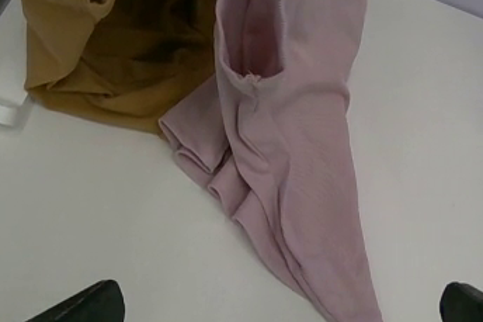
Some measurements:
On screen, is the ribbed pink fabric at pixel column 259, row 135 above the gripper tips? yes
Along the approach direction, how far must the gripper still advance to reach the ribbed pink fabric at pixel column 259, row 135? about 26.6 centimetres
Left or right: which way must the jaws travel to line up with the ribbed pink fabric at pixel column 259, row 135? left
